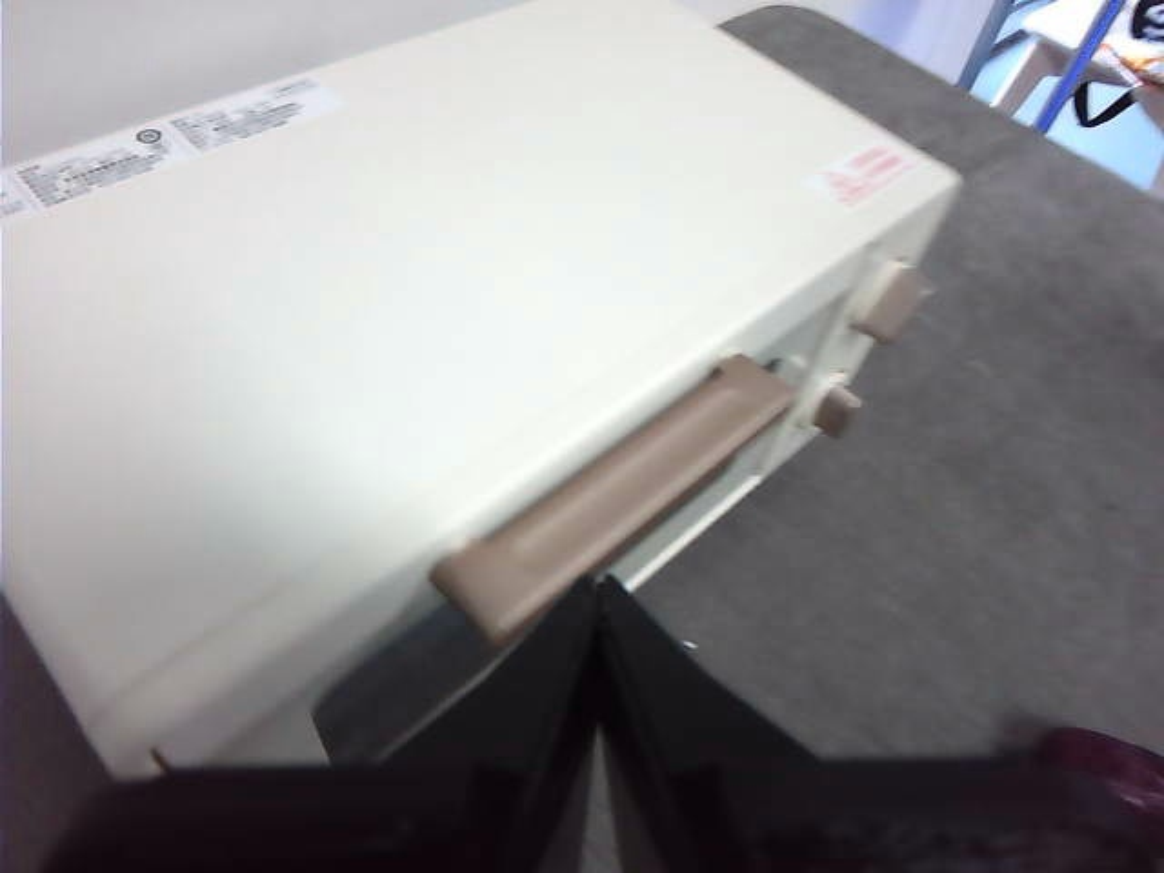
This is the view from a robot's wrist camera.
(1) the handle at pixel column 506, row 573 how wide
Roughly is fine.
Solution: About 3 cm
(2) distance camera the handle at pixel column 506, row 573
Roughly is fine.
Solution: About 23 cm
